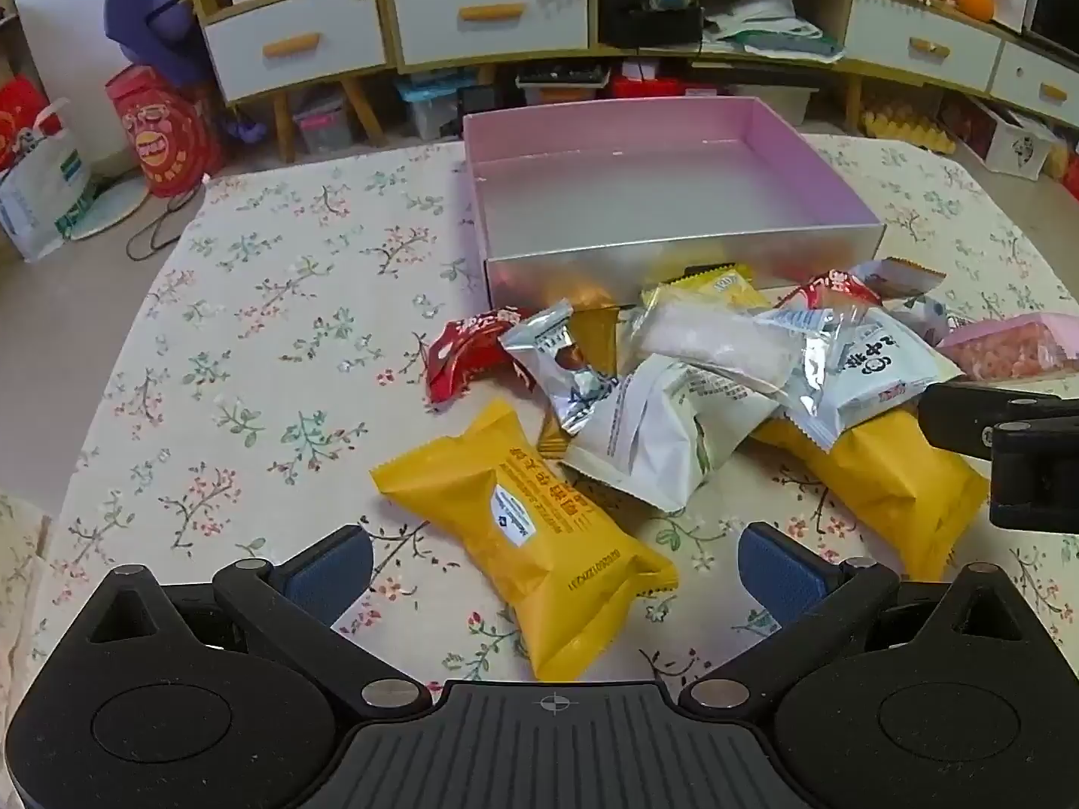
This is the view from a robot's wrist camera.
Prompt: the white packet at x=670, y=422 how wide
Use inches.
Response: 2.4 inches

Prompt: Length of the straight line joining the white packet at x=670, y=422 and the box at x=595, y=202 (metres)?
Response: 0.232 metres

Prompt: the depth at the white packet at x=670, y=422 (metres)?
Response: 0.212 metres

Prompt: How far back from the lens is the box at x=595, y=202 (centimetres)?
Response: 38.9 centimetres

